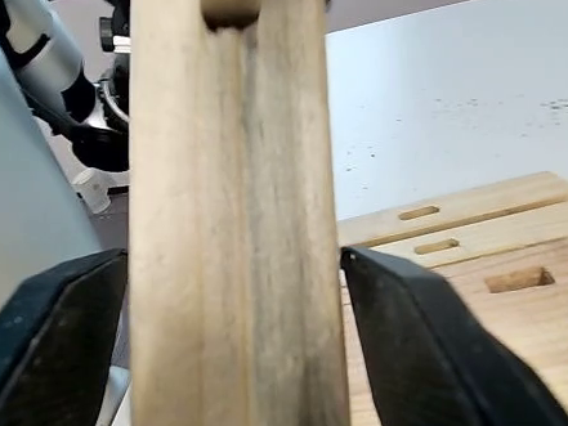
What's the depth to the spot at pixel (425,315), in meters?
0.066 m

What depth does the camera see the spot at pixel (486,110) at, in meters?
0.453 m

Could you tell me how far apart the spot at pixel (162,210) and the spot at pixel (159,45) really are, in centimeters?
4.6 cm

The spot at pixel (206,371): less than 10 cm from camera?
yes

